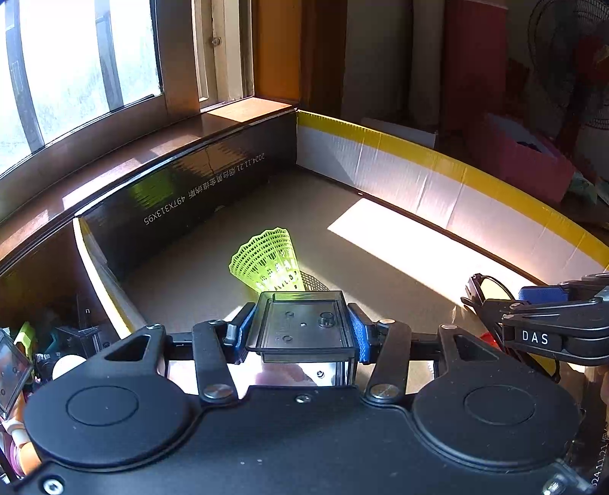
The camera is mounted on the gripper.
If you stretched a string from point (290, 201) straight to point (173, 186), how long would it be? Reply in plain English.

The direct distance between point (290, 201) and point (173, 186) works out to 151 mm.

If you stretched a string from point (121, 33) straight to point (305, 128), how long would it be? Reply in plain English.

The direct distance between point (121, 33) and point (305, 128) works out to 294 mm.

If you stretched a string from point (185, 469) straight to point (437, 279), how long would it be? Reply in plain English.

The direct distance between point (185, 469) and point (437, 279) works out to 288 mm.

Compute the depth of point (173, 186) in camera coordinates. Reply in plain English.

The camera is separated from point (173, 186) by 279 mm.

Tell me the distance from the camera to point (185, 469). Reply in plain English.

The distance from the camera to point (185, 469) is 35 mm.

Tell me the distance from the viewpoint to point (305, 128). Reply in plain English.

The depth at point (305, 128) is 385 mm.

